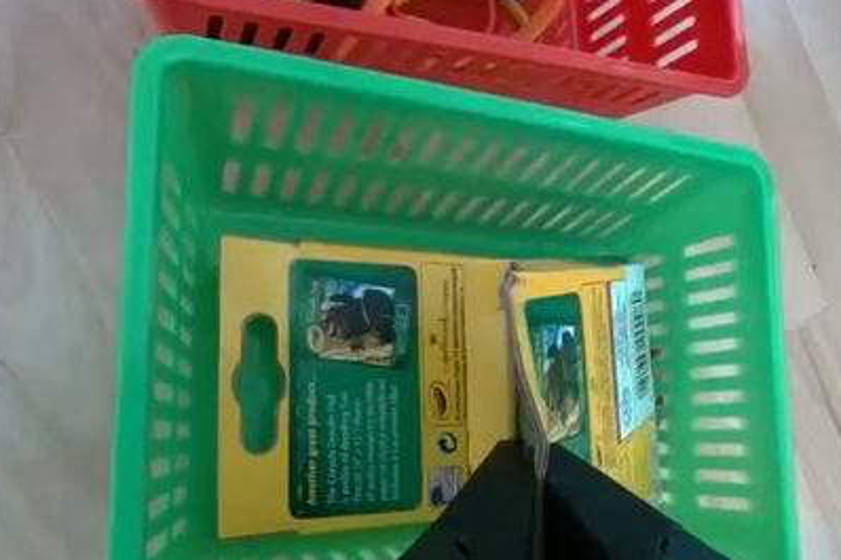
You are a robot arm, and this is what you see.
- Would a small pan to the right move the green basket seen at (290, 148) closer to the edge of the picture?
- yes
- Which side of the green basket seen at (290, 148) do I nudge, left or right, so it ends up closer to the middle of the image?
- left
